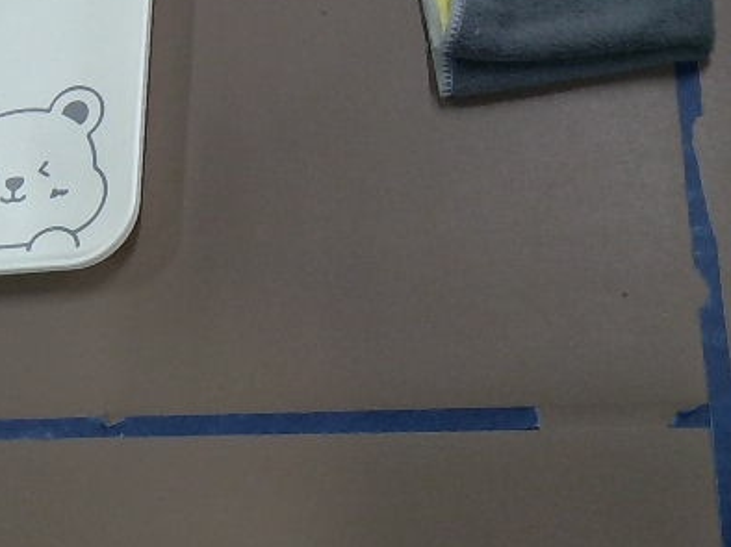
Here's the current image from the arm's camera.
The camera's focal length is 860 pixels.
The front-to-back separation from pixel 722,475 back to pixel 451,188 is 5.8 centimetres.
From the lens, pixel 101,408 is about 39.4 centimetres away.
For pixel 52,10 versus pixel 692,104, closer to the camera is pixel 692,104.
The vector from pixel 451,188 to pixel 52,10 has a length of 24.5 centimetres.
